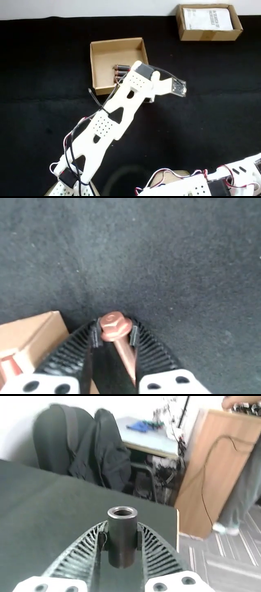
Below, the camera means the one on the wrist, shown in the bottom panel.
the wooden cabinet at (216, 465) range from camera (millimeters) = 1064
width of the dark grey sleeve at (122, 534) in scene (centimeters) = 1.9
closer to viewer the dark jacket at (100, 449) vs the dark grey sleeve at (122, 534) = dark grey sleeve
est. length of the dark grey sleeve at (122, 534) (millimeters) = 41
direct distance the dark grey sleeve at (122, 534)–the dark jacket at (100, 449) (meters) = 0.716
